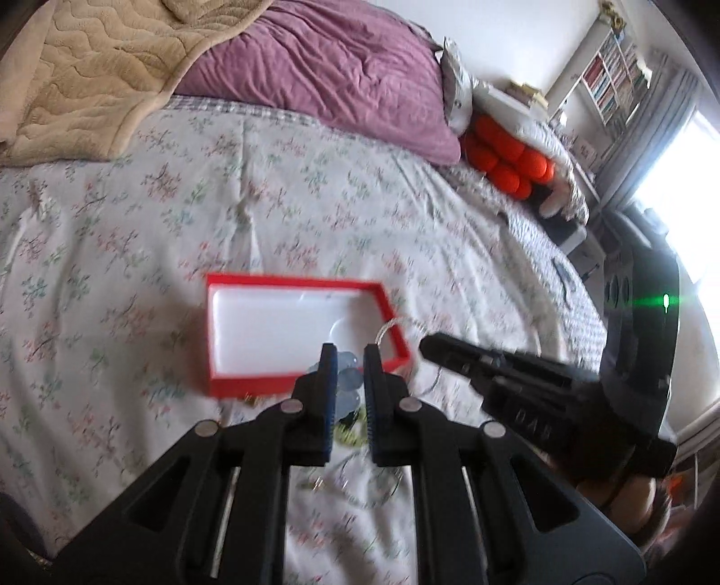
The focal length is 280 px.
> Is the point at (558, 124) located more distant from the camera compared to the point at (427, 218)? Yes or no?
yes
> Distance of the point at (392, 135) from the lens in cm?
63.6 cm
> depth of the point at (436, 126) relative to the point at (321, 398), how much more
In cm, please.
60.7 cm
> Depth of the point at (374, 143) from the viewer in cm?
60.0 cm
> how far apart the point at (558, 124) and the point at (427, 218)
In cm, please.
153.7 cm
> Estimate how far from the lens the point at (156, 193) is. In cm, please.
28.3 cm
